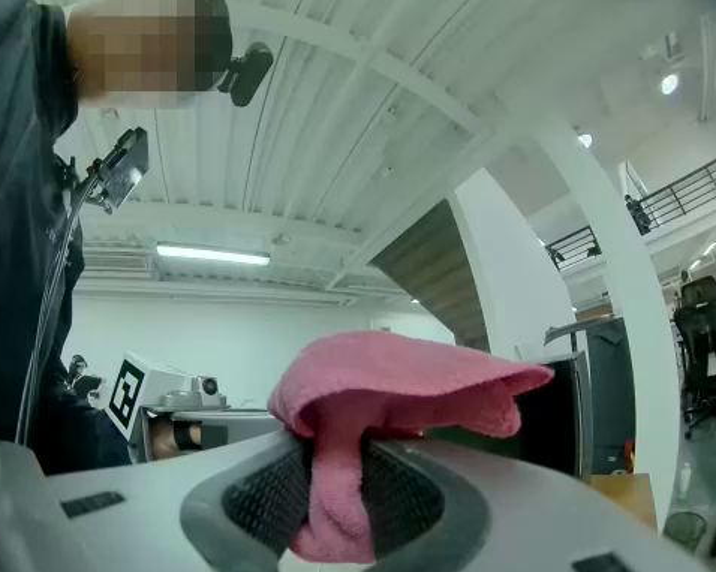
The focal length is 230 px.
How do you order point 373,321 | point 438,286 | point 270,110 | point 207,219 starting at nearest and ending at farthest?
point 270,110
point 207,219
point 438,286
point 373,321

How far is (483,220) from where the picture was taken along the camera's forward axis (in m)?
2.02

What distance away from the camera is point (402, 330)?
4.68 m

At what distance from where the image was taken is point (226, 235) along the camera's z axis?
2.27 meters

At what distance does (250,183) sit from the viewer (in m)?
1.83

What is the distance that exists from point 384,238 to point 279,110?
1603mm

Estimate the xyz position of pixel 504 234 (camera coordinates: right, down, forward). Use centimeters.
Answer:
(157.4, -58.6, 228.4)

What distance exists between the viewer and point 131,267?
202.2cm

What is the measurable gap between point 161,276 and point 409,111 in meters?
3.59

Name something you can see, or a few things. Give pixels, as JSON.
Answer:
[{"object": "fridge", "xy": [587, 397]}, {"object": "cloth", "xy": [385, 390]}]

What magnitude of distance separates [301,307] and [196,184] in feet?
7.91

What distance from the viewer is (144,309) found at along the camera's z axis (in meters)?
2.35

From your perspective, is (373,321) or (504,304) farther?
(373,321)

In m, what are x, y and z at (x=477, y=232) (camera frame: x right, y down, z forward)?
(0.989, -0.456, 1.816)

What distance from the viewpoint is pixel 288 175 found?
186.8cm

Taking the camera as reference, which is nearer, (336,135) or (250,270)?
(336,135)

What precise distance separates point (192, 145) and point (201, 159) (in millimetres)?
141

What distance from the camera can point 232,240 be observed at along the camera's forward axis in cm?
236.5
